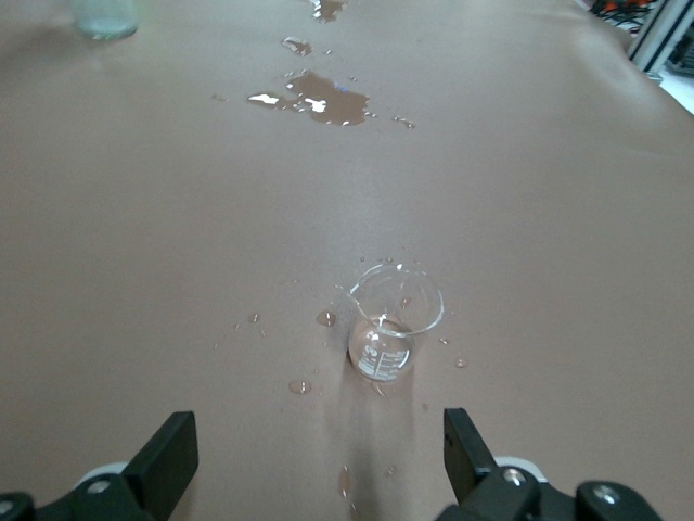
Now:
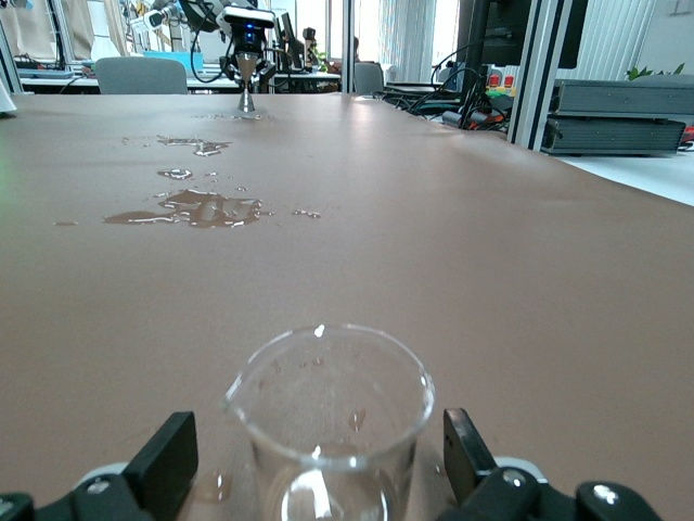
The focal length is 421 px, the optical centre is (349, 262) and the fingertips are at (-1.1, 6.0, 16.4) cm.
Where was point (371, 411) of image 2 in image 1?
[414, 299]
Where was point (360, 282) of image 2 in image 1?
[431, 204]
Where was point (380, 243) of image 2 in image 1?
[456, 168]
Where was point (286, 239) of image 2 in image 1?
[384, 148]
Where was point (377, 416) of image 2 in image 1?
[417, 305]
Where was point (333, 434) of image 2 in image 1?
[390, 309]
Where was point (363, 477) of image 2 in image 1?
[402, 339]
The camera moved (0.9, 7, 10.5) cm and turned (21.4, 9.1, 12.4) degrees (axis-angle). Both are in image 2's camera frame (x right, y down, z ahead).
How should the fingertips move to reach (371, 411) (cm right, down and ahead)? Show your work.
Same point in image 1: (414, 299)
Lens distortion: small
Corrected for the turn = (414, 299) rotated by (-21.4, -9.1, -12.4) degrees = (375, 459)
Shift in y = 459 - 411 = 48 px
Pixels from centre = 459 - 262 = 197 px
Depth = (focal length × move down - pixels from centre × move ahead) / shift = (421 × 7 - 197 × 10.5) / 48 = (2947 - 2068.5) / 48 = 878.5 / 48 = 18.3 cm
Right of the camera = (x - centre x) × depth / focal length = (371 - 349) × 18.3 / 421 = 1.0 cm
Down from the camera = (y - centre y) × depth / focal length = (411 - 262) × 18.3 / 421 = 6.5 cm
From the fingertips = (right, down, depth) - fingertips = (1.0, 6.5, 18.3) - (-1.1, 6.0, 16.4) = (2.1, 0.5, 1.9) cm
Would closing now pinch that exact spot? no
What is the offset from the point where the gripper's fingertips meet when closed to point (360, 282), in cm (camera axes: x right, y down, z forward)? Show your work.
Same point in image 1: (431, 204)
Lens distortion: small
Corrected for the turn = (431, 204) rotated by (-21.4, -9.1, -12.4) degrees = (366, 353)
Shift in y = 353 - 282 = 71 px
Pixels from centre = 353 - 262 = 91 px
Depth = (focal length × move down - pixels from centre × move ahead) / shift = (421 × 7 - 91 × 10.5) / 71 = (2947 - 955.5) / 71 = 1991.5 / 71 = 28.0 cm
Right of the camera = (x - centre x) × depth / focal length = (360 - 349) × 28.0 / 421 = 0.7 cm
Down from the camera = (y - centre y) × depth / focal length = (282 - 262) × 28.0 / 421 = 1.3 cm
From the fingertips = (right, down, depth) - fingertips = (0.7, 1.3, 28.0) - (-1.1, 6.0, 16.4) = (1.8, -4.7, 11.6) cm
Would closing now pinch that exact spot? no
